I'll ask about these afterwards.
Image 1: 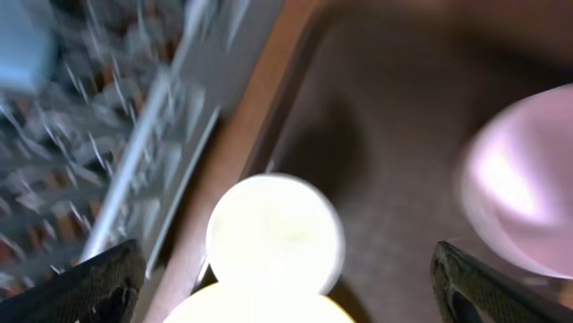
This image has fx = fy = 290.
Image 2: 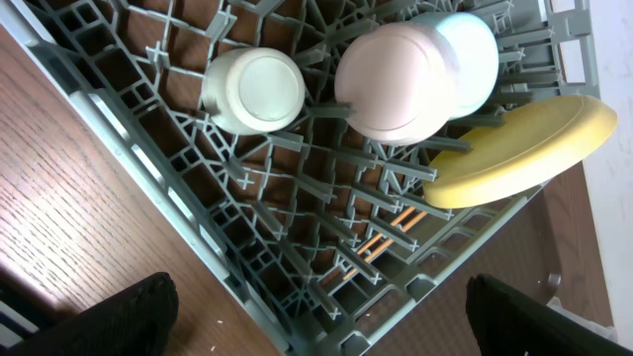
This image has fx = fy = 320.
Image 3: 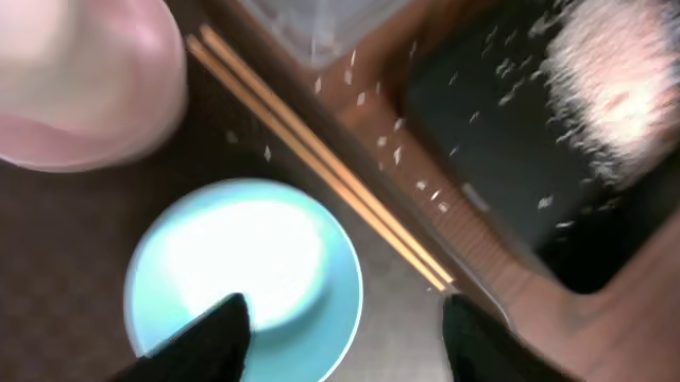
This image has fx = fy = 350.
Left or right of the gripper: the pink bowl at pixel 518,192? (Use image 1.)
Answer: From what I can see, right.
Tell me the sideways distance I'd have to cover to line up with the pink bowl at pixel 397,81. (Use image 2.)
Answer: Looks like 69 millimetres to the right.
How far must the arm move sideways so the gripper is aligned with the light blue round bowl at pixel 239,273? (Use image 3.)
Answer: 66 millimetres to the left, approximately.
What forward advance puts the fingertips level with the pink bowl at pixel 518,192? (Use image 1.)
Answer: I'd say 120 millimetres.
